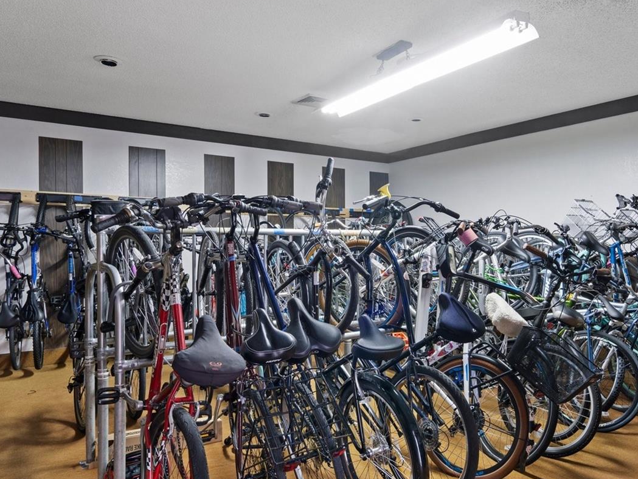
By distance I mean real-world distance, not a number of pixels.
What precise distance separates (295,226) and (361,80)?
219 centimetres

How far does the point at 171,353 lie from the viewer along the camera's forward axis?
2.43 m

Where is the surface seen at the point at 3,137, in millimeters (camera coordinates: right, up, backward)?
(-3207, 1037, -5834)

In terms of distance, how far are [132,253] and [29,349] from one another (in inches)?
142

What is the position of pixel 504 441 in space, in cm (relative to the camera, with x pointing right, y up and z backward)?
(95, -103, -247)

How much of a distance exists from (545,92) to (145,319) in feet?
13.6

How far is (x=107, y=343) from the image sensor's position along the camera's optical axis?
2.61 m

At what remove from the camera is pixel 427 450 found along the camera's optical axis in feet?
7.16

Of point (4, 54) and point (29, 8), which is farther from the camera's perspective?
point (4, 54)

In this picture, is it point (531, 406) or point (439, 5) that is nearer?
point (531, 406)

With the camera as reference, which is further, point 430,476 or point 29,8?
point 29,8

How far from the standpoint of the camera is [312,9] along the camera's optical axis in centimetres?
329

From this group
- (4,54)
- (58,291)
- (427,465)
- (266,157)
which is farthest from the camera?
(266,157)

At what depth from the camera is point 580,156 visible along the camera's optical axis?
5395 mm

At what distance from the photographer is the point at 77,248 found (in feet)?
17.6

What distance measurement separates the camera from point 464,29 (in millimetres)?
3484

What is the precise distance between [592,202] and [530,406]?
351 cm

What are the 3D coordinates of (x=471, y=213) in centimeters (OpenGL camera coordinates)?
(209, 36, -682)

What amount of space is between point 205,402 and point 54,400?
2646 millimetres

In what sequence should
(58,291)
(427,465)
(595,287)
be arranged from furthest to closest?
1. (58,291)
2. (595,287)
3. (427,465)

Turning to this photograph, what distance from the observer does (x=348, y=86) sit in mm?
4859

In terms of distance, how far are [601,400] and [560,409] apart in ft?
1.06

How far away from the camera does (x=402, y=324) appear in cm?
297
